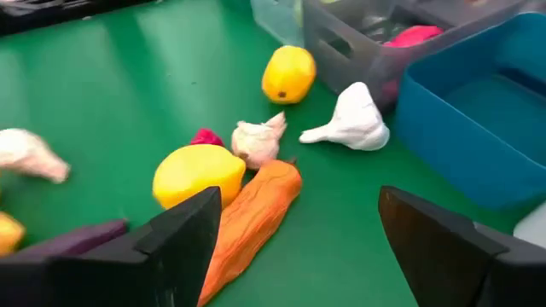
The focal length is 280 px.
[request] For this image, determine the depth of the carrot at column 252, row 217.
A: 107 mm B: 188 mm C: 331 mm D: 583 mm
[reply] B
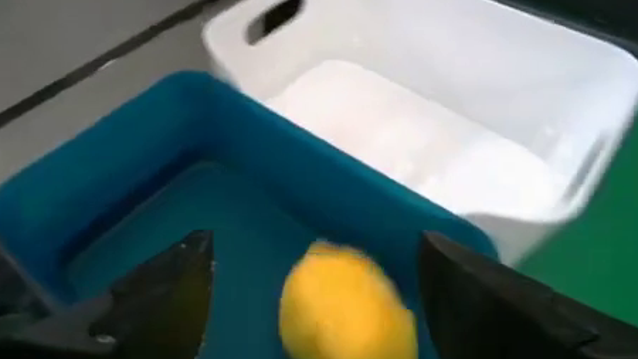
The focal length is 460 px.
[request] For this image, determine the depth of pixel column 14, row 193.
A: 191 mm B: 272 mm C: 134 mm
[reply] A
